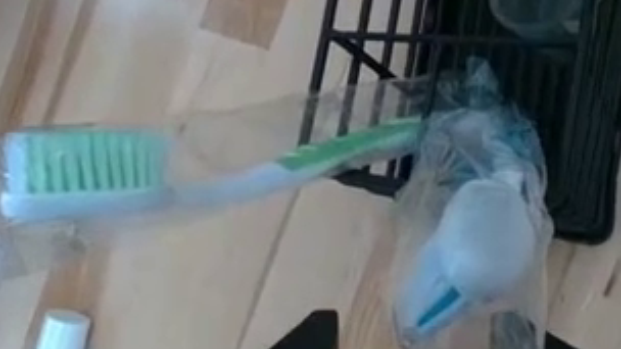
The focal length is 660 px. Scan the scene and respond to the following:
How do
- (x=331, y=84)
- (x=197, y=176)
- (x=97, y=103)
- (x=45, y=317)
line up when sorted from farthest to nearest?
(x=97, y=103)
(x=45, y=317)
(x=331, y=84)
(x=197, y=176)

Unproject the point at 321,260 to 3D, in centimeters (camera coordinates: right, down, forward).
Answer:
(0.6, 3.8, 29.4)

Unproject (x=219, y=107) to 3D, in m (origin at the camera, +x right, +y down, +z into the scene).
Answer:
(-0.044, -0.033, 0.334)

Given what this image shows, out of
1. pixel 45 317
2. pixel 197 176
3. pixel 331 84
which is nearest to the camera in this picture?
pixel 197 176

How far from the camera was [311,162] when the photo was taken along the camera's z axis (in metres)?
0.167

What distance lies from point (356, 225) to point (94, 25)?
0.199 metres

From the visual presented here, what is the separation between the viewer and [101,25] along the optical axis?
15.02 inches

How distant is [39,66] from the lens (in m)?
0.401

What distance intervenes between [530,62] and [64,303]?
0.892 ft

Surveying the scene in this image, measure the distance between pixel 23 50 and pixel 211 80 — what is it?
5.63 inches

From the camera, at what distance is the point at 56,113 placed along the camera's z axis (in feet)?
1.278

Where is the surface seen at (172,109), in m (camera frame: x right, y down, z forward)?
(-0.070, -0.033, 0.348)

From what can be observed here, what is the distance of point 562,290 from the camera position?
243 millimetres

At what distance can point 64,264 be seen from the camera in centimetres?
36.9

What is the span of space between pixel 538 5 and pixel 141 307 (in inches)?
9.77

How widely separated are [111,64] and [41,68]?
0.180 feet

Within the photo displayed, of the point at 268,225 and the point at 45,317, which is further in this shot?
the point at 45,317

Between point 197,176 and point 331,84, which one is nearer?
point 197,176

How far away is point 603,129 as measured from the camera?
0.234 meters

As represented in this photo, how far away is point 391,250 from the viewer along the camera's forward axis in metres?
0.279

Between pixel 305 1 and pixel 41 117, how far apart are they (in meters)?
0.177

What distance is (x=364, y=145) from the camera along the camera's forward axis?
0.597 feet

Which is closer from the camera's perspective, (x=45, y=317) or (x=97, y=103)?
(x=45, y=317)
